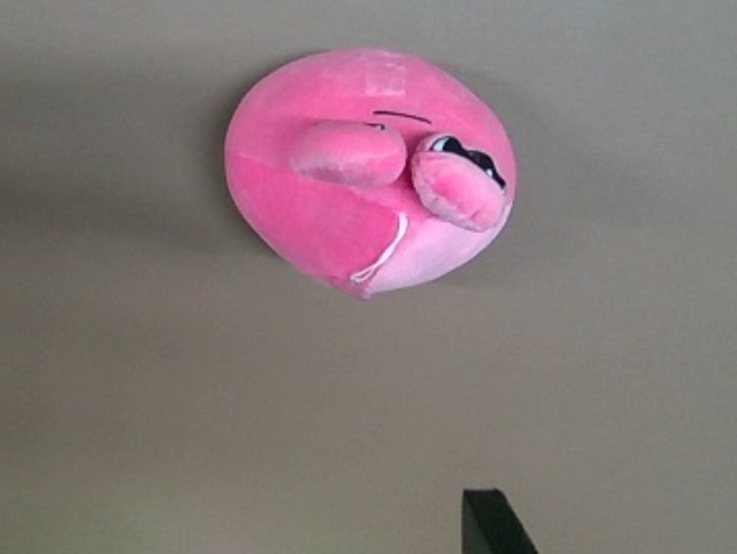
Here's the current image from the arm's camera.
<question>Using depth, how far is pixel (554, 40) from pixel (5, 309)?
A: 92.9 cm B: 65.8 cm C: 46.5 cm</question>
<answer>C: 46.5 cm</answer>
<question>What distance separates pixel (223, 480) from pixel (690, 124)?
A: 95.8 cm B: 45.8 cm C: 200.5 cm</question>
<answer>B: 45.8 cm</answer>
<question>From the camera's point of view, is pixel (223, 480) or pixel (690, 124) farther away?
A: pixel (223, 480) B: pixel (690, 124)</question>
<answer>A: pixel (223, 480)</answer>
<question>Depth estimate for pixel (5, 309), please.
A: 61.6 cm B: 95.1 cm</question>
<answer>A: 61.6 cm</answer>
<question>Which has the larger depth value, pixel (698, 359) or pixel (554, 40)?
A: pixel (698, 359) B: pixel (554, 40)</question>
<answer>A: pixel (698, 359)</answer>
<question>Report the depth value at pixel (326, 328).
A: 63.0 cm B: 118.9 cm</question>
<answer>A: 63.0 cm</answer>
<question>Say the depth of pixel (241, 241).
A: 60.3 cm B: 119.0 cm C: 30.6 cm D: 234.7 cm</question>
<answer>A: 60.3 cm</answer>
